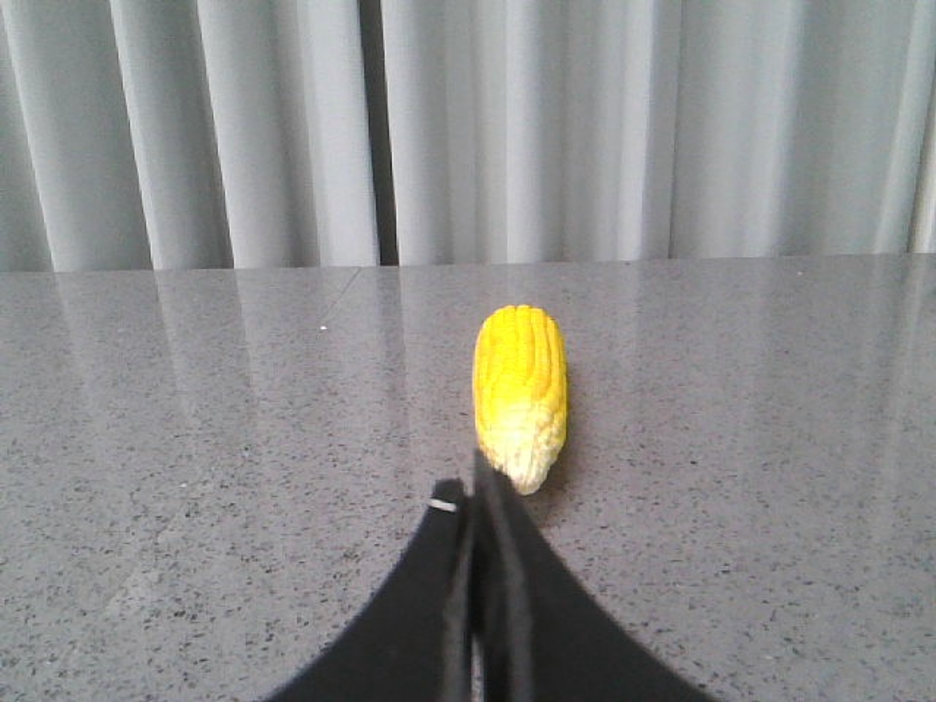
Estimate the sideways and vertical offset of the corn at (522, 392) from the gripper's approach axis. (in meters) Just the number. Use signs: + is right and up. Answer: [0.023, -0.069]
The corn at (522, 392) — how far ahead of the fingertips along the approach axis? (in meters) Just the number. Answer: 0.201
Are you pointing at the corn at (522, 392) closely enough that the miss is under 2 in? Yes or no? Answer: no
